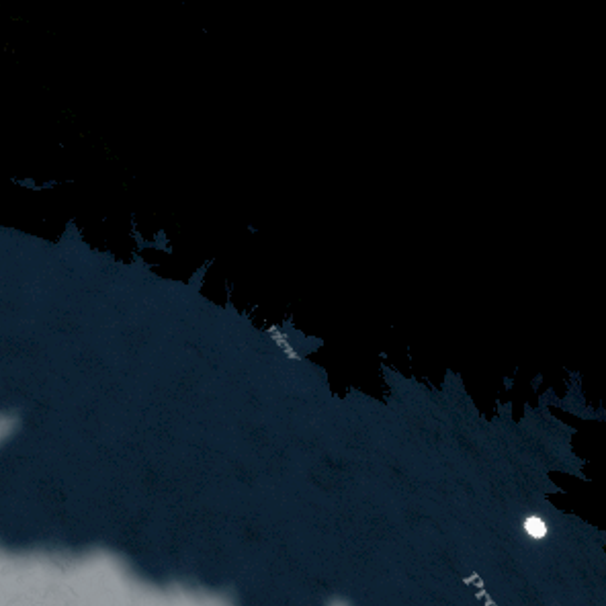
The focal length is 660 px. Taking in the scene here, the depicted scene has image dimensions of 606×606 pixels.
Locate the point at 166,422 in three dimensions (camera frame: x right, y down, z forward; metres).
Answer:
(-0.80, 0.73, 3.83)

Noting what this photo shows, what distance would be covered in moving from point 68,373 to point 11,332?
43 centimetres

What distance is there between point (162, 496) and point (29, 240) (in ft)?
7.29

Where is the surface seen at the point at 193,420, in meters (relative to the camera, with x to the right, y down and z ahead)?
(-0.66, 0.74, 3.93)

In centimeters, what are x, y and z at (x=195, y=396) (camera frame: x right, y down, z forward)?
(-67, 61, 409)

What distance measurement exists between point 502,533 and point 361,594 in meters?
1.31

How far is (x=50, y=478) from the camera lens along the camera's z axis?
3241 millimetres

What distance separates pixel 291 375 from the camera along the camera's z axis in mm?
4626

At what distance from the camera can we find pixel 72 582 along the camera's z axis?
284 cm

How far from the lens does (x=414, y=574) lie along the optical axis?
11.9 ft

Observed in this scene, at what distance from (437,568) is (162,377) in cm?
206

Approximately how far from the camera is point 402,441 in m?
4.55

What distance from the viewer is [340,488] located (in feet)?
12.9

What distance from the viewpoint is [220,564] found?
3210 mm

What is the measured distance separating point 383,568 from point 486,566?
770mm

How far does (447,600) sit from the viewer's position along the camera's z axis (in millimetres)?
3546

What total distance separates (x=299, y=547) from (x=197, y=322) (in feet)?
6.10

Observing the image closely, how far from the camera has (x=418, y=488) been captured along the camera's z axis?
4.21 meters
